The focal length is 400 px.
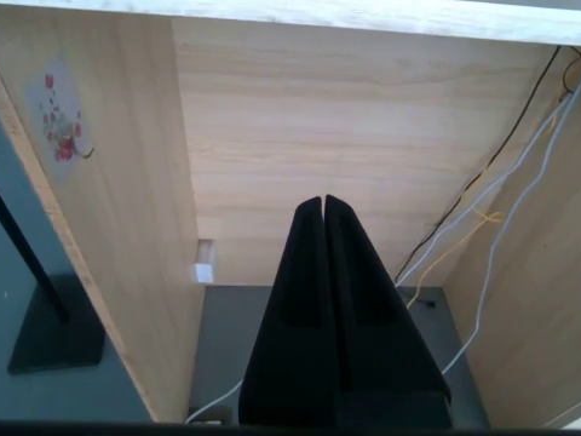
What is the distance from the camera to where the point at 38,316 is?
0.998m

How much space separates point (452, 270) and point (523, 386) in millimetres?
339

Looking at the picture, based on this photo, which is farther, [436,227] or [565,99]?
[436,227]

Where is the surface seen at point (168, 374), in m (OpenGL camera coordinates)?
(-0.207, -0.267, -0.685)

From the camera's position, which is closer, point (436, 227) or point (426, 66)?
point (426, 66)

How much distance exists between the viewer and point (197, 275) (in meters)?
0.946

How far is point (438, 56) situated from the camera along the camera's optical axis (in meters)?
0.699

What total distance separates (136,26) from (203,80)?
9.09 inches

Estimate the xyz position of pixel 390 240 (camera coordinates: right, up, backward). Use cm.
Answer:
(25.3, -5.9, -103.0)

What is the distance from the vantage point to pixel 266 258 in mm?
1045

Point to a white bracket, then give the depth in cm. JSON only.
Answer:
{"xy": [205, 269], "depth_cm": 92.7}

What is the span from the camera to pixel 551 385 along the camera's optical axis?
751mm

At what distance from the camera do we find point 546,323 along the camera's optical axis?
30.21 inches

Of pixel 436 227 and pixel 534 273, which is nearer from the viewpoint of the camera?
pixel 534 273

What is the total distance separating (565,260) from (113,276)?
75.1 cm

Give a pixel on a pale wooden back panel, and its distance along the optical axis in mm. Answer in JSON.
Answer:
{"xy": [321, 121], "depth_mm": 771}

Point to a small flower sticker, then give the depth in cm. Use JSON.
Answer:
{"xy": [59, 115], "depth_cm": 30.0}

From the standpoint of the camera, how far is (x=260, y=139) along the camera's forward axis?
2.591 feet

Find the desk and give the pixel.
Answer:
(271, 11)

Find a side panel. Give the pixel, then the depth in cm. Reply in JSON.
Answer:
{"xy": [121, 206], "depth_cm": 43.4}

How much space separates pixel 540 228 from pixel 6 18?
865mm

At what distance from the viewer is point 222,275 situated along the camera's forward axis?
108.0 cm
